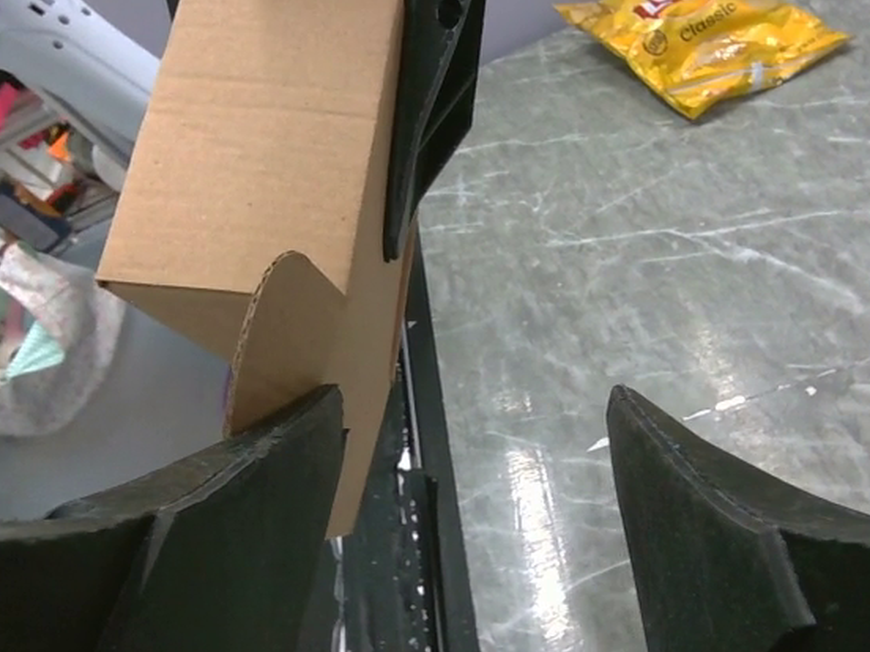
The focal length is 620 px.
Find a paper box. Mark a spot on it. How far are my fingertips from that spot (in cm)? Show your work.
Where the fingertips would meet: pixel (473, 401), depth ≈ 14.9 cm
Paper box: pixel (260, 163), depth ≈ 15.4 cm
Ahead = object depth - fingertip depth = 15.4 - 14.9 = 0.5 cm
Right of the fingertips ≈ -5.3 cm
Down from the fingertips ≈ -5.9 cm
Straight-line distance = sqrt(ahead^2 + right^2 + down^2) = sqrt(0.5^2 + (-5.3)^2 + (-5.9)^2) = 7.9 cm
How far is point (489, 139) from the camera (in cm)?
66.0
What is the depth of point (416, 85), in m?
0.185
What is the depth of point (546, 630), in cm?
38.6
